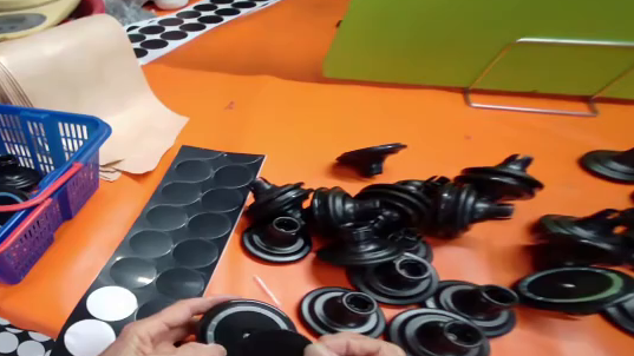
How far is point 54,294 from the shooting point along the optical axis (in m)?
0.255

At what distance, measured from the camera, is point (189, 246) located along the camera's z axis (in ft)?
1.144

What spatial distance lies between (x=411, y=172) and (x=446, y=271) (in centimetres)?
17.1

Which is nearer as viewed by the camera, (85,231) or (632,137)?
(85,231)

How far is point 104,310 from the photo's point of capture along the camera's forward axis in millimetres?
258

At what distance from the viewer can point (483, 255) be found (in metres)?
0.450

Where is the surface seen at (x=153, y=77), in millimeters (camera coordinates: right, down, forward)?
(-247, -223, 619)

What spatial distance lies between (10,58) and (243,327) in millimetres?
427

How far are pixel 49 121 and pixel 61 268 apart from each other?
0.203 meters

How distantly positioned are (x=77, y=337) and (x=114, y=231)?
147 millimetres

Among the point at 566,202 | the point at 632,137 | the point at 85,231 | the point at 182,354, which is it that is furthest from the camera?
the point at 632,137

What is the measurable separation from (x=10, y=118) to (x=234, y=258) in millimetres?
308

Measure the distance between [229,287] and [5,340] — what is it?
16.98 inches

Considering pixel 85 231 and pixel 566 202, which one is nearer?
pixel 85 231

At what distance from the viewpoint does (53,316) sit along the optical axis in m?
0.238

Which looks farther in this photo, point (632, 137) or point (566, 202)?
point (632, 137)

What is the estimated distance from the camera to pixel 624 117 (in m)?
0.717

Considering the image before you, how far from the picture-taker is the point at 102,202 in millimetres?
367

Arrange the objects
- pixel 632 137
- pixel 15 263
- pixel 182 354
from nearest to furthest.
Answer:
pixel 182 354, pixel 15 263, pixel 632 137

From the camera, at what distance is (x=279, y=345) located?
0.773 feet

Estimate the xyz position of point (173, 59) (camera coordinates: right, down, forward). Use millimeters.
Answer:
(-231, -272, 674)

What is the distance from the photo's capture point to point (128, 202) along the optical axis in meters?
0.377

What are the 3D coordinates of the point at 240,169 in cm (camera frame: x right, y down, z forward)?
(-7.8, -1.7, 45.0)
